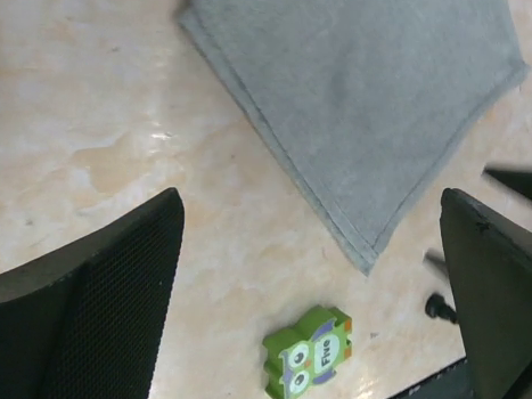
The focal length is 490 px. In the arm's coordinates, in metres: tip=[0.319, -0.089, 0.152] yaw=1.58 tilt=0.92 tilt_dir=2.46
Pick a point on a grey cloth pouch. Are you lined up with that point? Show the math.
Grey cloth pouch: at (345, 21)
Where the gripper would land, going straight down: (139, 132)
Error right in the image ≈ 0.140 m
Error up in the image ≈ 0.058 m
Image right, in the arm's axes = (cos(yaw), sin(yaw)) = (cos(1.58), sin(1.58)) = (-0.009, 1.000)
Image up, in the arm's axes = (-sin(yaw), cos(yaw)) = (-1.000, -0.009)
Move = error right · image right + error up · image up = 0.140 · (-0.009, 1.000) + 0.058 · (-1.000, -0.009) = (-0.059, 0.139) m
Goal = tip + move = (0.319, -0.089) + (-0.059, 0.139) = (0.260, 0.050) m
Distance to move = √((-0.059)² + 0.139²) = 0.151 m
Lined up (within 0.02 m)? 0.151 ≥ 0.02, so no
